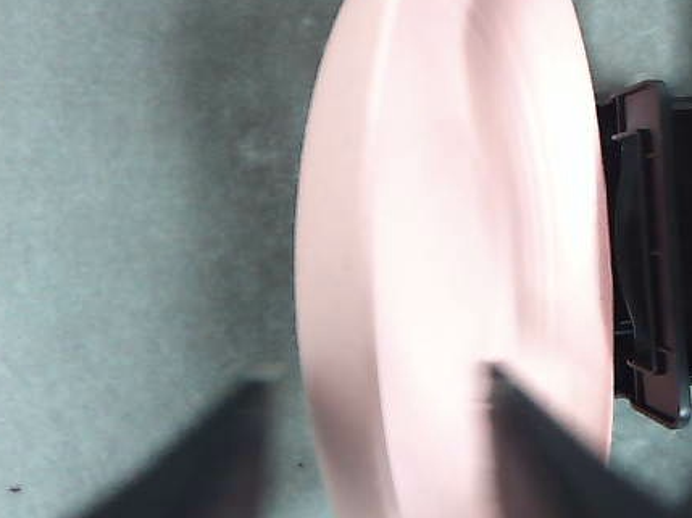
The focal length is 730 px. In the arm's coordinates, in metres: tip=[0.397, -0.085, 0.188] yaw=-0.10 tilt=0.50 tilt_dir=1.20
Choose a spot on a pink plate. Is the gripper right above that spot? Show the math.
Pink plate: at (454, 254)
Spot straight below the gripper: (384, 386)
Error right in the image ≈ 0.035 m
Error up in the image ≈ 0.028 m
Image right, in the arm's axes = (cos(yaw), sin(yaw)) = (cos(-0.10), sin(-0.10)) = (0.995, -0.100)
Image up, in the arm's axes = (-sin(yaw), cos(yaw)) = (0.100, 0.995)
Move = error right * image right + error up * image up = 0.035 * (0.995, -0.100) + 0.028 * (0.100, 0.995) = (0.038, 0.024) m
Goal = tip + move = (0.397, -0.085) + (0.038, 0.024) = (0.435, -0.061) m
Distance to move = sqrt(0.038^2 + 0.024^2) = 0.045 m
Lined up (within 0.02 m)? 0.045 >= 0.02, so no
